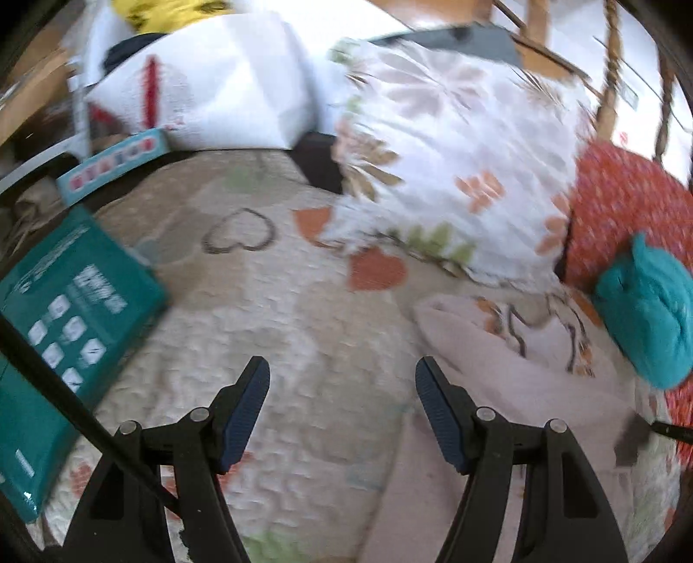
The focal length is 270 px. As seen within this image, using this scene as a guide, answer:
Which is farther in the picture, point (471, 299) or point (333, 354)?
point (471, 299)

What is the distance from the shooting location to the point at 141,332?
20.4 cm

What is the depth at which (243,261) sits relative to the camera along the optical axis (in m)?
0.319

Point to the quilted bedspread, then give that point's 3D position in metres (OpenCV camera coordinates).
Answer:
[269, 303], at (-0.081, 0.015, 0.284)

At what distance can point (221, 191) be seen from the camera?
417mm

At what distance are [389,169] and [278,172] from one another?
269mm

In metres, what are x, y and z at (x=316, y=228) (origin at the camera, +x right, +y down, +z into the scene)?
(-0.039, -0.092, 0.387)

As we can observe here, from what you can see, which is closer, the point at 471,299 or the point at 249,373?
the point at 249,373

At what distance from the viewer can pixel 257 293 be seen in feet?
0.955

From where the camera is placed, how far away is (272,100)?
38.9 cm

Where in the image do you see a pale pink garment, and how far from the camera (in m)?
(498, 373), 0.257 m

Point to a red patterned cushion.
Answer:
(624,204)

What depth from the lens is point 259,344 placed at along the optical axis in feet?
0.815

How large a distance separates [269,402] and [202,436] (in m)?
0.158

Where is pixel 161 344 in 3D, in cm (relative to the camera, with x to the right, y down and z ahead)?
(-18.1, 5.4, 21.7)

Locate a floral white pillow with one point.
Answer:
(455,152)

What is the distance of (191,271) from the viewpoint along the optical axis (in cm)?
29.0

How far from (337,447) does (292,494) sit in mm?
57

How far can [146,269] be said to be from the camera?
228 millimetres

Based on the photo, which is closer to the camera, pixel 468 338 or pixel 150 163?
pixel 468 338

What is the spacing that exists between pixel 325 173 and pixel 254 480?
1.657 ft
